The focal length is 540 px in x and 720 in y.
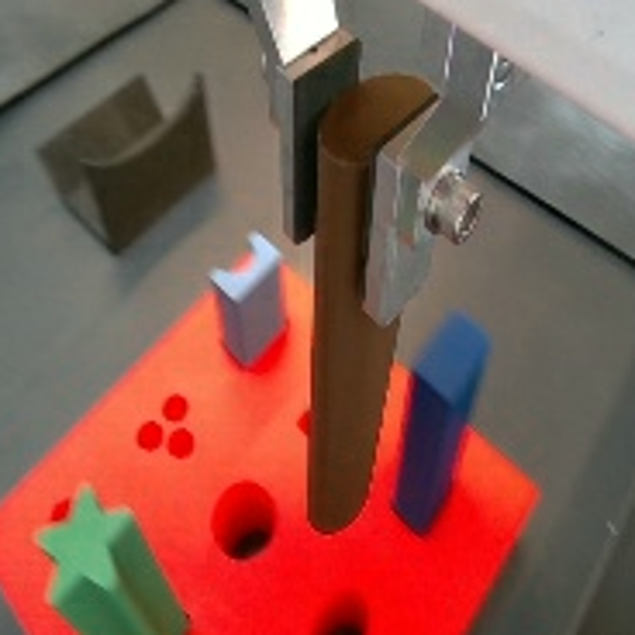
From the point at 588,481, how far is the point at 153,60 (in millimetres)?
545

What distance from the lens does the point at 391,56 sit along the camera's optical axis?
566mm

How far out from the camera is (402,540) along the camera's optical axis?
0.958 ft

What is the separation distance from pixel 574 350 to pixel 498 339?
0.057 meters

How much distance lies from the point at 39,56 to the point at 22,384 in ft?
1.063

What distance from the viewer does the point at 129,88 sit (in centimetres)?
53.8

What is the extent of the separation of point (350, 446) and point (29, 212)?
43.4cm

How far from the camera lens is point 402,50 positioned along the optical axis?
56.0 cm

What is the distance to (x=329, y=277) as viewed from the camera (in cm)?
14.3

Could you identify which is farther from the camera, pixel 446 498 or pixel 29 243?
pixel 29 243

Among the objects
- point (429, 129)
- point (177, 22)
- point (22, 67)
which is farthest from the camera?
point (177, 22)

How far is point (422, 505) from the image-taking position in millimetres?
273

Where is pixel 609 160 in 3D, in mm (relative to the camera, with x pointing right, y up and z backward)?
(249, 100, -464)

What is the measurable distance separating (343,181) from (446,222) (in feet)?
0.084

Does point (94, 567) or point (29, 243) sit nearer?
point (94, 567)

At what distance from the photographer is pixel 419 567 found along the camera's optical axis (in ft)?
0.932

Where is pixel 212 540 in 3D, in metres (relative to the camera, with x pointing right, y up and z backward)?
(-0.058, -0.092, -0.294)

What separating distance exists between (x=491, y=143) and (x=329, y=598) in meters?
0.365

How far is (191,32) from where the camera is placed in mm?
651

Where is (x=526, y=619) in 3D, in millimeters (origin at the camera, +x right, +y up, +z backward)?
(126, -136, -316)

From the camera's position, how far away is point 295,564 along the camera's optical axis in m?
0.287

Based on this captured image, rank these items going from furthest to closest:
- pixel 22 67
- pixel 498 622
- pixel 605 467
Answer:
pixel 22 67 > pixel 605 467 > pixel 498 622

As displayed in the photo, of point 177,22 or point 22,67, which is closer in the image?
point 22,67
